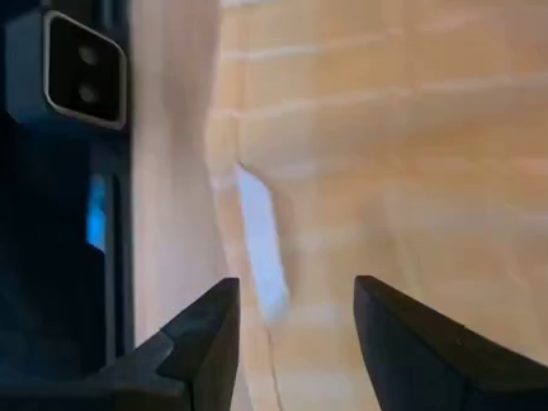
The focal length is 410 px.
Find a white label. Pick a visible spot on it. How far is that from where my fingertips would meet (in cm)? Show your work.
Where the fingertips would meet: at (299, 300), depth ≈ 10.9 cm
White label: at (261, 241), depth ≈ 18.0 cm
Forward = object depth - fingertip depth = 18.0 - 10.9 = 7.1 cm
Right of the fingertips ≈ -0.9 cm
Down from the fingertips ≈ -1.4 cm
Straight-line distance = √(forward² + right² + down²) = √(7.1² + (-0.9)² + (-1.4)²) = 7.3 cm
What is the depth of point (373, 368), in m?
0.09
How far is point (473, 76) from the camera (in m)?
0.15
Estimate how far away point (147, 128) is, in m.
0.20
